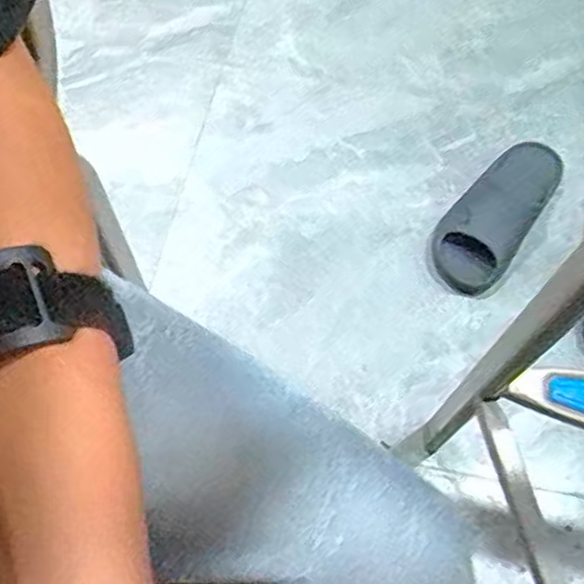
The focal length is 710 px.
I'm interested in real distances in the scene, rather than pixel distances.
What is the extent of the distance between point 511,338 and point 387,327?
1.229ft

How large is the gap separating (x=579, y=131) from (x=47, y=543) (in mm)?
1066

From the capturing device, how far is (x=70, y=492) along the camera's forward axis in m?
0.211

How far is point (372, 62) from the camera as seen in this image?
1.152m

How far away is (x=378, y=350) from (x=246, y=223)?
25.6cm

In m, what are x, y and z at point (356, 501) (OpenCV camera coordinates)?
(0.030, 0.099, 0.335)

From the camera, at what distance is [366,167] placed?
3.431 feet

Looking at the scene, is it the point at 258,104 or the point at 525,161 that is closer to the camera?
the point at 525,161

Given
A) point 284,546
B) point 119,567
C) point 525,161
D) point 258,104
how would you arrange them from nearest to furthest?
point 119,567 < point 284,546 < point 525,161 < point 258,104

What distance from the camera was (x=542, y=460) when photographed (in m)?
0.841

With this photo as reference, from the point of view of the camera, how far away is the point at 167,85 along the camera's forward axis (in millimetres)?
1099

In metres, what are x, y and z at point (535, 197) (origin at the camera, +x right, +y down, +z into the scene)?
(0.323, -0.126, 0.942)

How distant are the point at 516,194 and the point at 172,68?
0.562m

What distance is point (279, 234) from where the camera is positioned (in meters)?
0.991

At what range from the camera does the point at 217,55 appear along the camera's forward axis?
45.13 inches

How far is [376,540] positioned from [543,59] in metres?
1.084

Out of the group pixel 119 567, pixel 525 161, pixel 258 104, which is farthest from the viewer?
pixel 258 104

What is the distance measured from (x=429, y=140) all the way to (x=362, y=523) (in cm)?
81.9

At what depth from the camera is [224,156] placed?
3.446 feet

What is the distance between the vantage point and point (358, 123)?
109.0cm

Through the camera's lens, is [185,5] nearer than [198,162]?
No

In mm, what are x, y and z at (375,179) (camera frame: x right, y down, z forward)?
(122, -164, 1032)
